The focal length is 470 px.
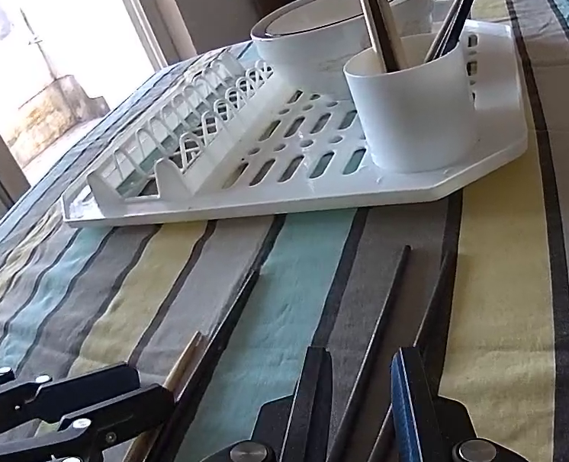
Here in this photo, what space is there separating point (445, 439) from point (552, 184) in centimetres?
19.4

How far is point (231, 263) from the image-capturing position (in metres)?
0.270

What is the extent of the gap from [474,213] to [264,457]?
0.188 metres

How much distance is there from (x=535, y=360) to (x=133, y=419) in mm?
164

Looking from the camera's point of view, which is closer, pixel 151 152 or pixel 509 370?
pixel 509 370

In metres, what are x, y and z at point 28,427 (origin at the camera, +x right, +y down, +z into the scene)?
(-0.153, 0.110, 0.226)

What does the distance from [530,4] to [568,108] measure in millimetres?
271

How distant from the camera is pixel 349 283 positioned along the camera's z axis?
22.3 centimetres

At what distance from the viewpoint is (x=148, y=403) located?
0.186 metres

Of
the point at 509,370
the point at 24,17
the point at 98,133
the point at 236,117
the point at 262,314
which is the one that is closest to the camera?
the point at 509,370

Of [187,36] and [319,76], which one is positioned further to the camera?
[187,36]

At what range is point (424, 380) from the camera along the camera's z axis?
0.099 m

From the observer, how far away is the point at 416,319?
193mm

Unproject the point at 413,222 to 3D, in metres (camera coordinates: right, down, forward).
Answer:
(0.067, -0.004, 0.239)

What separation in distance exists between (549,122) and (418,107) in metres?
0.109

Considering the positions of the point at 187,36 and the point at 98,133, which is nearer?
the point at 98,133

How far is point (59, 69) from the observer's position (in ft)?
8.942

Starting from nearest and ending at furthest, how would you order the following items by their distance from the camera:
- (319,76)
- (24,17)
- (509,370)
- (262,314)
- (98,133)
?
(509,370) → (262,314) → (319,76) → (98,133) → (24,17)

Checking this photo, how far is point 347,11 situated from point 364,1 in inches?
5.40

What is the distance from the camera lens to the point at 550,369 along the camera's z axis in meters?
0.149

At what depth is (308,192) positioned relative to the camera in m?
0.276

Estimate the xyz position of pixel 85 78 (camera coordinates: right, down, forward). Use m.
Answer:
(-1.332, -0.988, 2.787)

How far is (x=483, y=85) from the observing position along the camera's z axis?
30.4 centimetres
